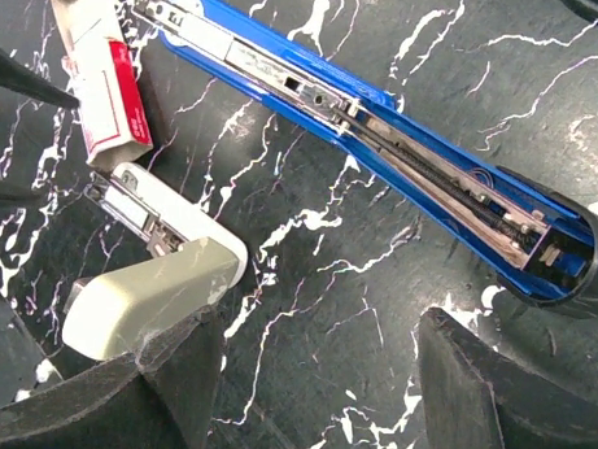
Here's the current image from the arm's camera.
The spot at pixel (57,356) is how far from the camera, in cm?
Maybe 37.9cm.

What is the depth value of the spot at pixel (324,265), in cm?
The spot at pixel (324,265) sits about 27.6cm away.

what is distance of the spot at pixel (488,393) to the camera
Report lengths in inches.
Looks like 3.2in.

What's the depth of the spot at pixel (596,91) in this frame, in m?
0.215m.

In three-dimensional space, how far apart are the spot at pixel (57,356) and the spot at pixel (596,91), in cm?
Approximately 35.0cm.

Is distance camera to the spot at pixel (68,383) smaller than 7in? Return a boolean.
True

